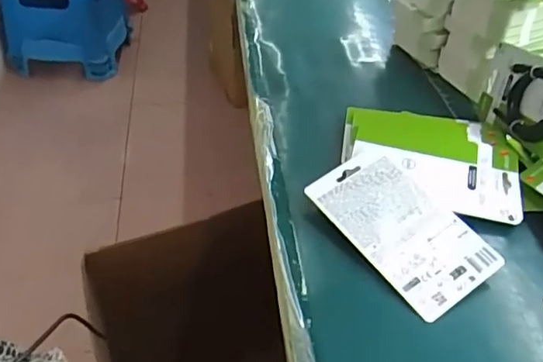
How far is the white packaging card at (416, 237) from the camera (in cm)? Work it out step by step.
Opposite edges: (343, 162), (467, 295)
Physical size ≈ 17.9 cm
Size in the image = √((467 - 343)² + (295 - 162)²) = 182 px
Focal length ≈ 530 px
Distance = focal length × physical size / size in the image = 530 × 17.9 / 182 = 52.1 cm
